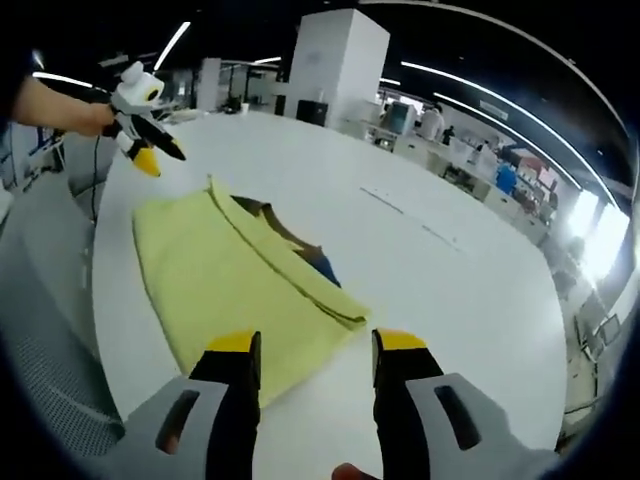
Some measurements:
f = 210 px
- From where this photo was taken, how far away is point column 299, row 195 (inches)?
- 17 inches
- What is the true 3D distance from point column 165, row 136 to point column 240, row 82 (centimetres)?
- 894 centimetres
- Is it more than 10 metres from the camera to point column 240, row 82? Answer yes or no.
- no
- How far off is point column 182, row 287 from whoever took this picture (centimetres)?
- 20 centimetres
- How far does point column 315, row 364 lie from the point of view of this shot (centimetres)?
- 17 centimetres
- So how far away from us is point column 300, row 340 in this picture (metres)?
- 0.19 metres
